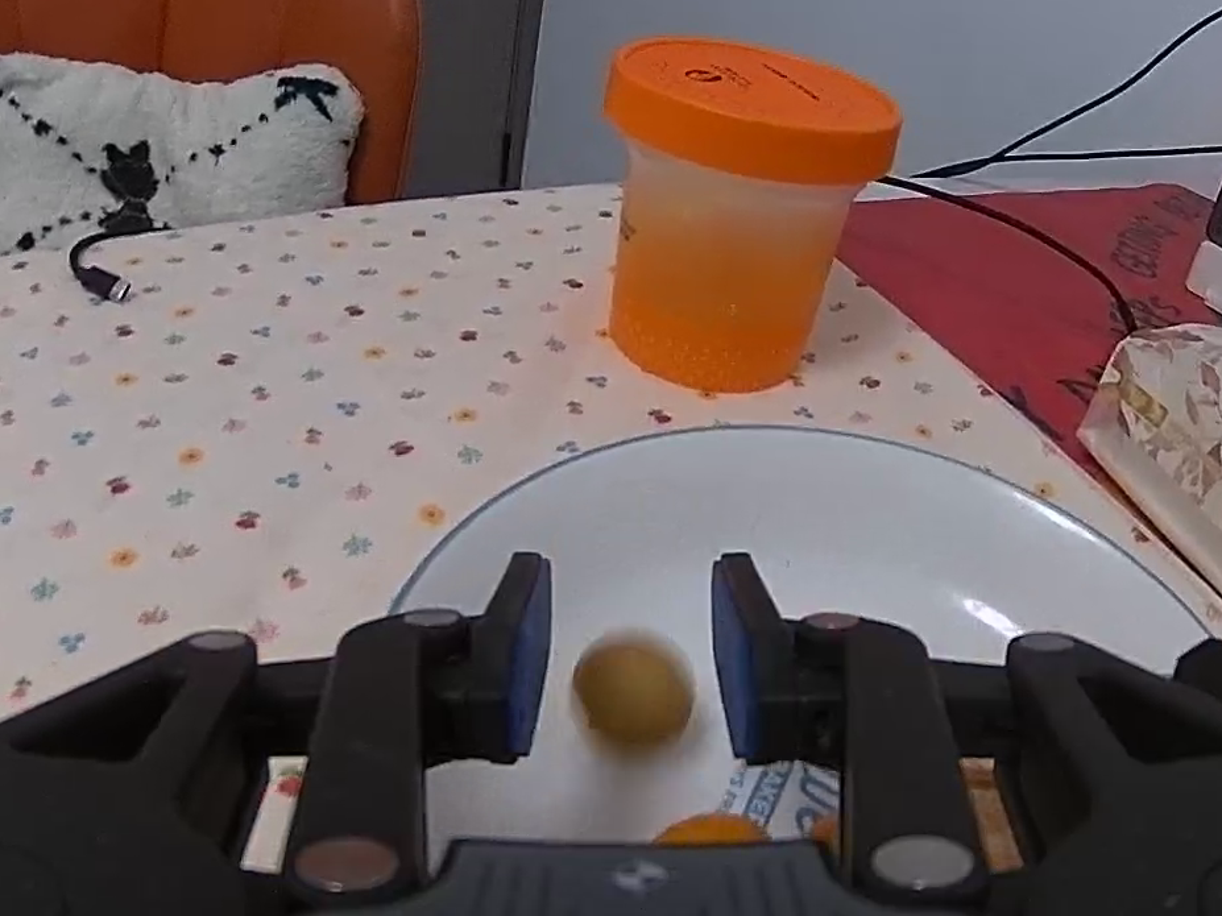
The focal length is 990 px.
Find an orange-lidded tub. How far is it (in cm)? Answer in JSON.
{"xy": [752, 144], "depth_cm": 29.9}
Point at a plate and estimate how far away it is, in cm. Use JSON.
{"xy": [891, 531], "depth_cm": 26.1}
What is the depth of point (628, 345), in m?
0.365
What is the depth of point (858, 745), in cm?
7.8
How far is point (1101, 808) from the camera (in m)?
0.062
